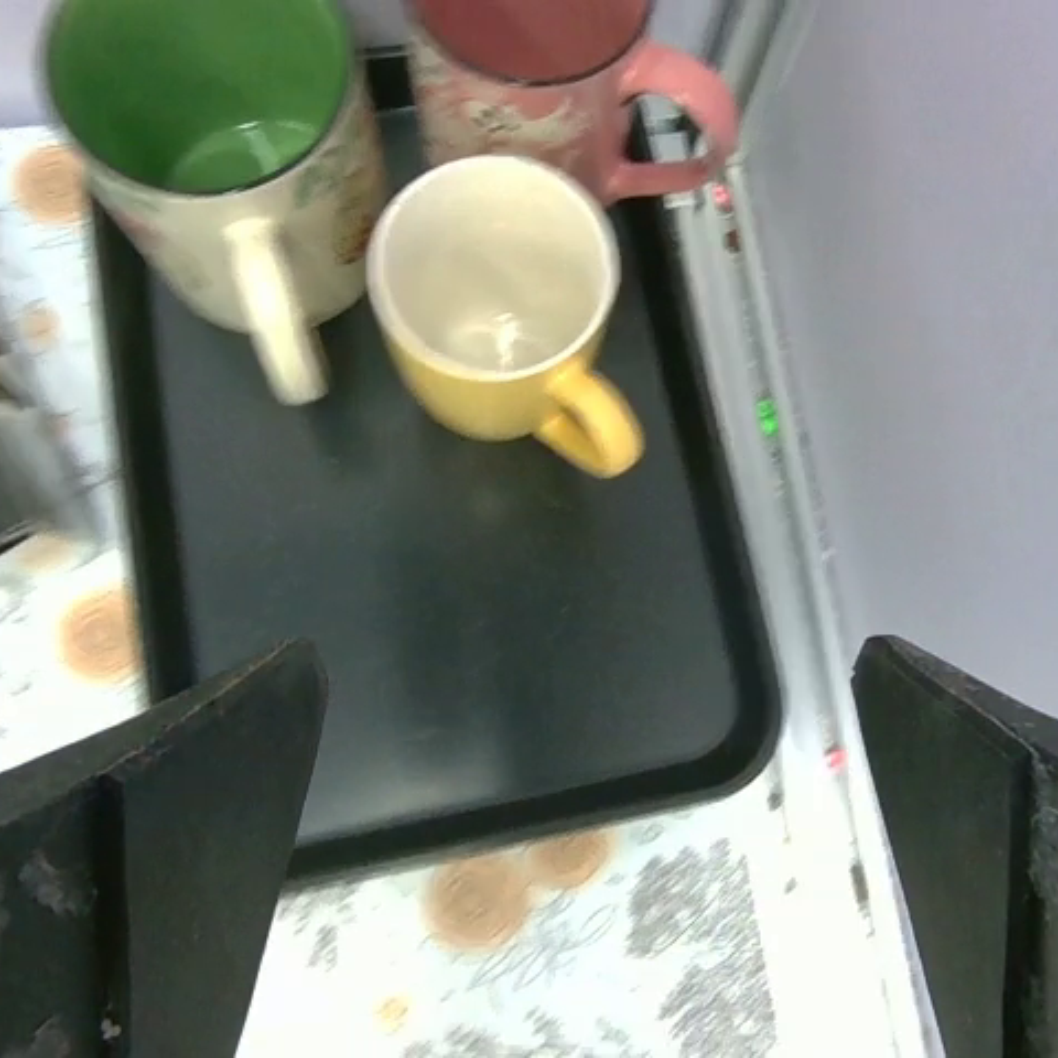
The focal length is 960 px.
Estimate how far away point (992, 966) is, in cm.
10.0
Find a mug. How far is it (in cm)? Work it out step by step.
Location: (497, 265)
Edge pixels: (478, 156), (516, 438)
Size in the image = sqrt((516 - 478)**2 + (438 - 156)**2) = 285 px
Real size ~ 10.1 cm
Depth = focal length * real size / size in the image = 960 * 10.1 / 285 = 34.0 cm
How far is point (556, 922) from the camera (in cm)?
37.5
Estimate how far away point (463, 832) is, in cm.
37.3
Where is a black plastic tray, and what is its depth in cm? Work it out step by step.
Location: (523, 600)
Edge pixels: (130, 556), (726, 473)
Size in the image = sqrt((726 - 130)**2 + (556 - 473)**2) = 602 px
Real size ~ 23.8 cm
Depth = focal length * real size / size in the image = 960 * 23.8 / 602 = 38.0 cm
